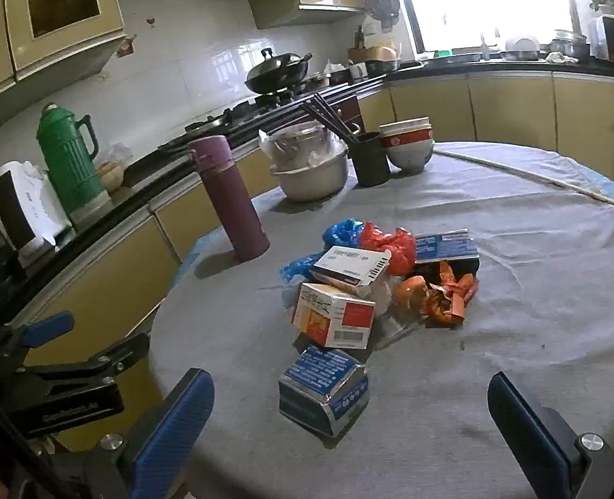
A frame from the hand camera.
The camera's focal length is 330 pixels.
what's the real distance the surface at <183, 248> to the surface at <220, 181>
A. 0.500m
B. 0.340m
B.
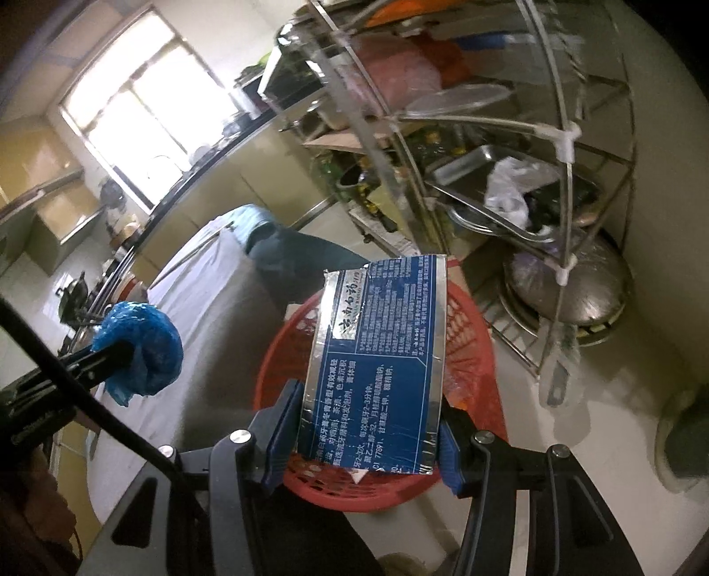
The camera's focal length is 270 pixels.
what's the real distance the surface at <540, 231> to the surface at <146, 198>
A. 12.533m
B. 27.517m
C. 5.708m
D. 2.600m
D.
